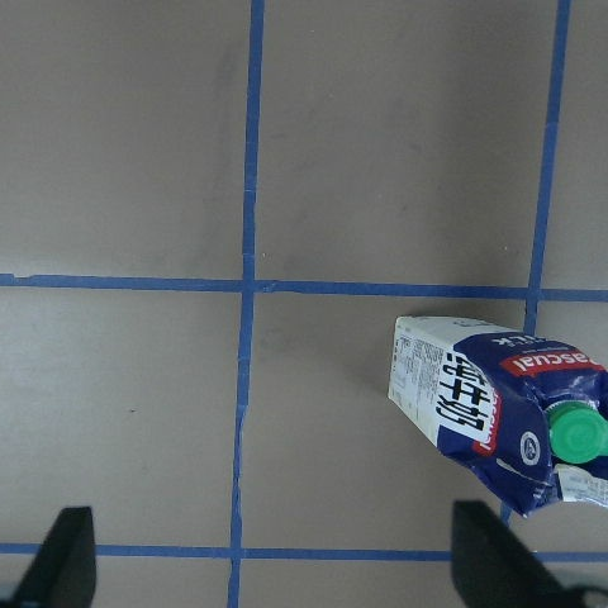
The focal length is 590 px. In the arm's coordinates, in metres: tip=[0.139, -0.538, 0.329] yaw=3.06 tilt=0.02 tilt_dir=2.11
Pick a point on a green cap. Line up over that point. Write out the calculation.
Green cap: pixel (582, 436)
Spot straight below the gripper: (237, 331)
Offset right in the picture ≈ 0.176 m
Offset up in the picture ≈ -0.029 m
Picture right, in the arm's axes = (cos(yaw), sin(yaw)) = (cos(3.06), sin(3.06)) = (-0.997, 0.082)
Picture up, in the arm's axes = (-sin(yaw), cos(yaw)) = (-0.082, -0.997)
Move = offset right × picture right + offset up × picture up = 0.176 × (-0.997, 0.082) + (-0.029) × (-0.082, -0.997) = (-0.173, 0.043) m
Target = tip + move = (0.139, -0.538) + (-0.173, 0.043) = (-0.034, -0.495) m
Distance to move = √((-0.173)² + 0.043²) = 0.178 m
Lined up before moving (within 0.02 m)? 0.178 ≥ 0.02, so no
